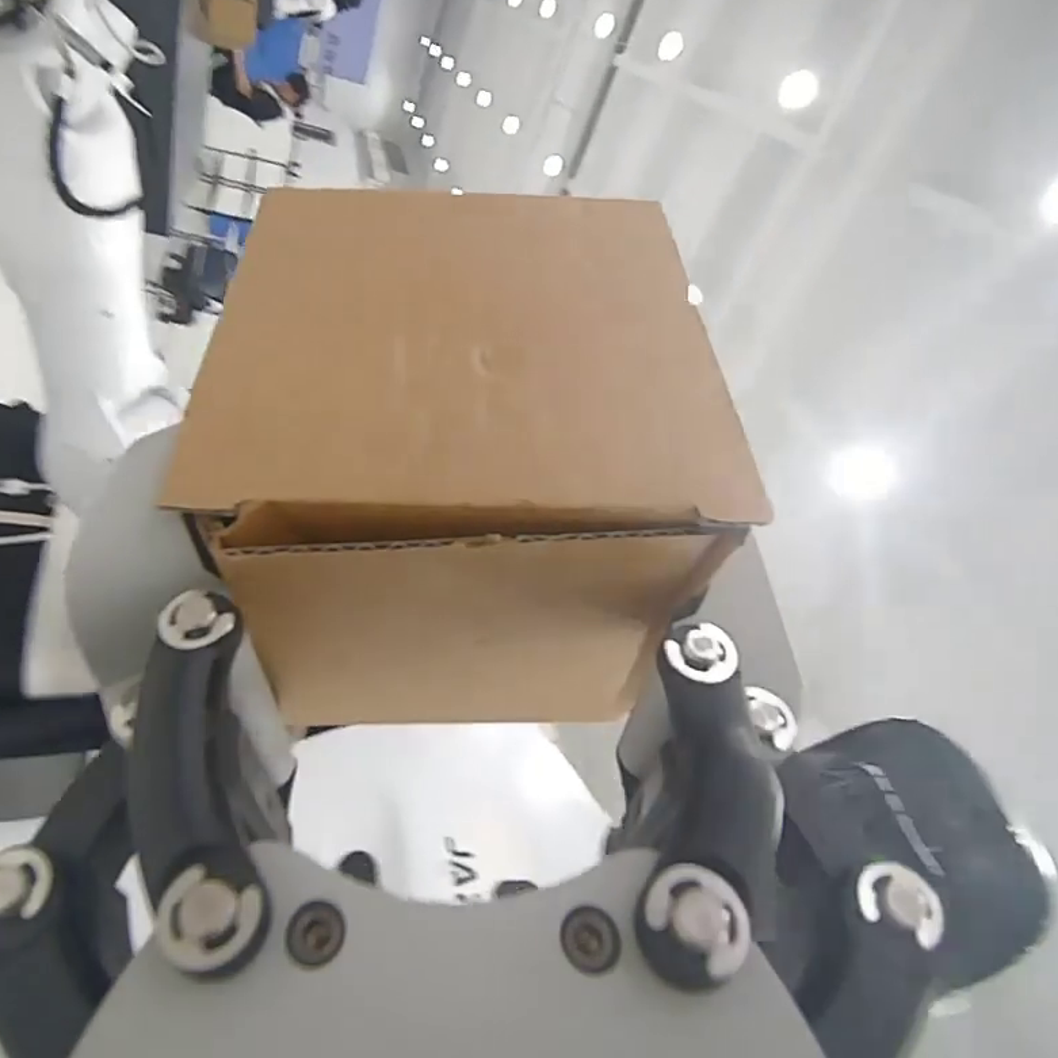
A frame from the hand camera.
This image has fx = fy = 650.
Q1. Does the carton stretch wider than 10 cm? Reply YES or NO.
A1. NO

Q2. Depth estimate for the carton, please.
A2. 9.5 cm

